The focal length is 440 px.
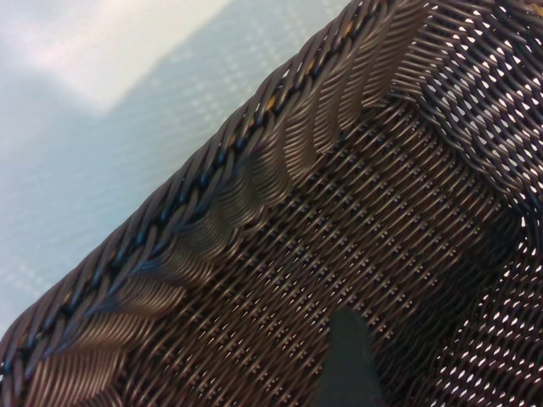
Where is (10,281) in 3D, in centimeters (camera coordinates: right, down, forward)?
(-13.3, 4.4, 22.1)

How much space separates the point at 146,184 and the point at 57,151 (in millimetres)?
48

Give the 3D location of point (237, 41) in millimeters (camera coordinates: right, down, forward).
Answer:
(-24, -92, 267)

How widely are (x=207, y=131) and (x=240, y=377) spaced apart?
0.456ft

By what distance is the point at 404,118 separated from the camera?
0.944ft

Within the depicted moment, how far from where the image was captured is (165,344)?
0.234 metres

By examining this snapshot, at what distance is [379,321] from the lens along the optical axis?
26.5 centimetres

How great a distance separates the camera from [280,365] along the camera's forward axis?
24.7 centimetres

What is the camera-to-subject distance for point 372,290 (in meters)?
0.266

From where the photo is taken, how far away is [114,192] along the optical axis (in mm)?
238

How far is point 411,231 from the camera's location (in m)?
0.278

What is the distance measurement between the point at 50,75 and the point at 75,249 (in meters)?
0.095

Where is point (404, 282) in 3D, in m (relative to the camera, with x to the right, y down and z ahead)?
(0.079, 0.056, 0.272)

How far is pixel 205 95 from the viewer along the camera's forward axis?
257mm

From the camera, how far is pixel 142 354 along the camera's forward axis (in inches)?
9.04

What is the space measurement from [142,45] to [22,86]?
0.219 feet

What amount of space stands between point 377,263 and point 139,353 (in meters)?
0.145

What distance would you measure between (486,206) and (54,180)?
0.264 m
